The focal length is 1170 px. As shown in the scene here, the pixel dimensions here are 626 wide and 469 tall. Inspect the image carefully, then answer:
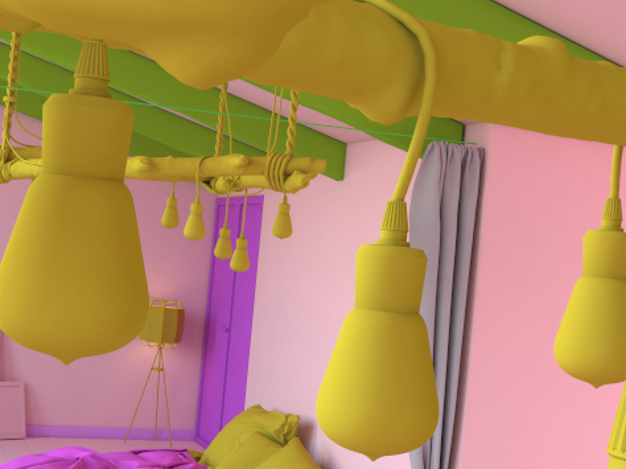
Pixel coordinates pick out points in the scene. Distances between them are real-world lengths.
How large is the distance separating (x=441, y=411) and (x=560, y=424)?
0.78 meters

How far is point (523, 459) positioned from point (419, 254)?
617 centimetres

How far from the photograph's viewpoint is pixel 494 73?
1.03m

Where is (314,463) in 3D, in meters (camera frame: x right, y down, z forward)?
(0.02, 1.66, 8.49)

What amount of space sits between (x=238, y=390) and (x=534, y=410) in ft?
15.4

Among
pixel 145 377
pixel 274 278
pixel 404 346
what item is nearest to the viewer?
pixel 404 346

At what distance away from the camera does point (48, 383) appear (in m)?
11.9

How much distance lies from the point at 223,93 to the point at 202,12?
6.44 metres

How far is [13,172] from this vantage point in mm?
6039

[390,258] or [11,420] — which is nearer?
[390,258]

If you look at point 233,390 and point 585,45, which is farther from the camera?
point 233,390

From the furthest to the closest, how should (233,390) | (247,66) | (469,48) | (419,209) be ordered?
(233,390), (419,209), (469,48), (247,66)

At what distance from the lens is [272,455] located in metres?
8.64

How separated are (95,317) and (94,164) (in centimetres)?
10

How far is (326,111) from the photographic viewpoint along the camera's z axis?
6.77m

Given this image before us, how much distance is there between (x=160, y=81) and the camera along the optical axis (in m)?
8.47

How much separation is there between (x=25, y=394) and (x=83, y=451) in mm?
3270

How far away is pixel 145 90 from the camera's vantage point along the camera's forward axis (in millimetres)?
8434

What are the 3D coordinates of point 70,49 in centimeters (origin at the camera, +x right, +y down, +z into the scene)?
(-168, -128, 826)

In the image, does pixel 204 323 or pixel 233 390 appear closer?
pixel 233 390

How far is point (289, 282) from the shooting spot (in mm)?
9920

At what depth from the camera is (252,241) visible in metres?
11.1

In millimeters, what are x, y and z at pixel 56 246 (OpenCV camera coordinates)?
(-161, 8, 746)
